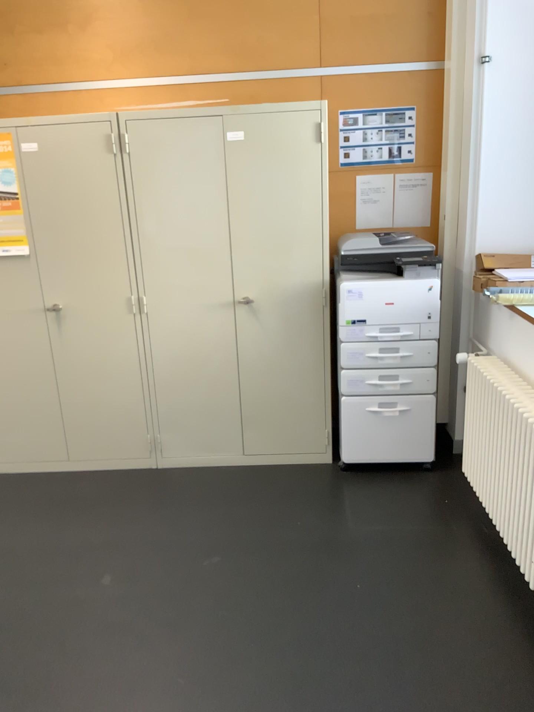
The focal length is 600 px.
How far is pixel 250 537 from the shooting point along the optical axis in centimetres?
269

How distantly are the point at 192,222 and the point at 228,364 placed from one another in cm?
77

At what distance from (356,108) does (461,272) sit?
108 centimetres

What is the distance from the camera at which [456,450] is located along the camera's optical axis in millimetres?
3447

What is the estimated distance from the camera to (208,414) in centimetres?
331

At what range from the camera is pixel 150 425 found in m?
3.34

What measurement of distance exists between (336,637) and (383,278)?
1.68 metres

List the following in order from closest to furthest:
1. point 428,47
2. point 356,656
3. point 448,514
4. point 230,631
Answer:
point 356,656 < point 230,631 < point 448,514 < point 428,47

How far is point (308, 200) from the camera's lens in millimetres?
2973

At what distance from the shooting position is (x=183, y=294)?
10.2 feet

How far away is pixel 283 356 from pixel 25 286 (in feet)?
4.66

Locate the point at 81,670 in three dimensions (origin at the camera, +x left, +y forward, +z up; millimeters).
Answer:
(619, 1997, -1077)

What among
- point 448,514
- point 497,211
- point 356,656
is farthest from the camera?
point 497,211

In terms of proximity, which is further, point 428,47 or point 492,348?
point 428,47

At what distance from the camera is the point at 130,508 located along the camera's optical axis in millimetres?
2967

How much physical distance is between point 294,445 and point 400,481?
607 mm

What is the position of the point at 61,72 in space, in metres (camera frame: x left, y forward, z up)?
(1.12, 3.28, 1.52)

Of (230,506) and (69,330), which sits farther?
(69,330)

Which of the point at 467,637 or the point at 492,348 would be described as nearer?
the point at 467,637

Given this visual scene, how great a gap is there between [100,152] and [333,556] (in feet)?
7.17

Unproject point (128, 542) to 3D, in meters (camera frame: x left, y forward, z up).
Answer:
(0.62, 2.69, -0.88)

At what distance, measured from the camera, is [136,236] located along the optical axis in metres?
3.04

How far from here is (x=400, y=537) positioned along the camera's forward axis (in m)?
2.63
